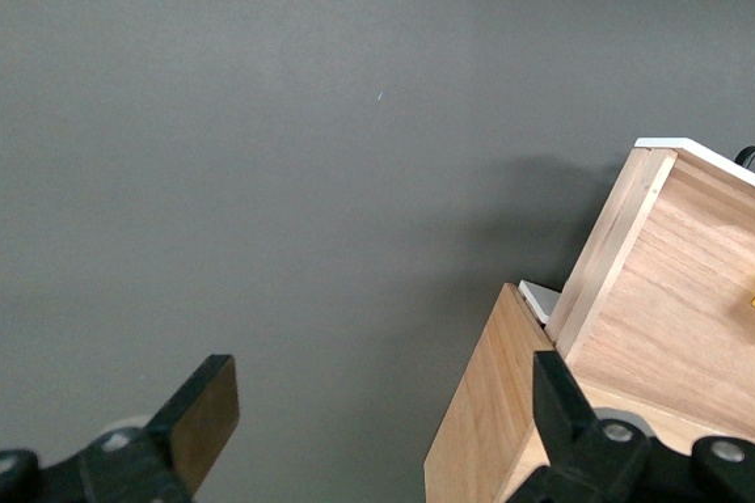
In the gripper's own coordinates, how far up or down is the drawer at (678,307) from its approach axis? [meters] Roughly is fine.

0.07 down

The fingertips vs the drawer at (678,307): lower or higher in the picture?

lower

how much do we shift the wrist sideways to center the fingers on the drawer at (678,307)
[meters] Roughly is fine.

0.26 right

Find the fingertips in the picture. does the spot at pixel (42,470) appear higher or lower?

lower

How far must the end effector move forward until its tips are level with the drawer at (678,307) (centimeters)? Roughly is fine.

31

